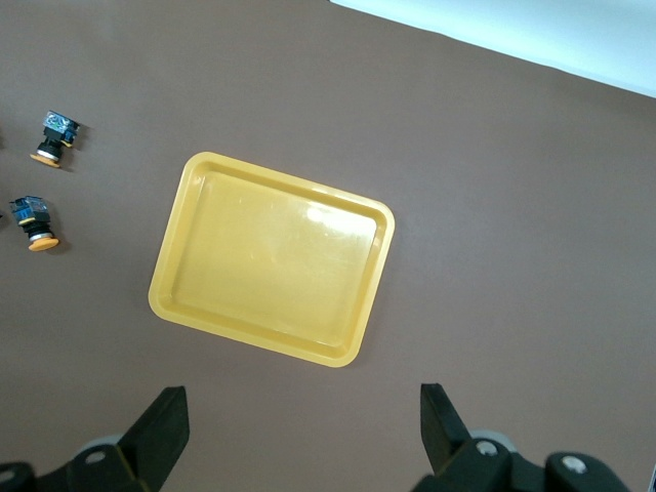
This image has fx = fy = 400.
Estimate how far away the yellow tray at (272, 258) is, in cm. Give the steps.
Actual span ≈ 33.3 cm
Edges: (166, 229), (376, 290)
Apparent span = √((376 - 166)² + (290 - 229)²) = 219 px
Depth = focal length × actual span / apparent span = 400 × 33.3 / 219 = 60.8 cm
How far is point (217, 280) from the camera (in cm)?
63.0
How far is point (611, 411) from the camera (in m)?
0.643
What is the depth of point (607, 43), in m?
0.592
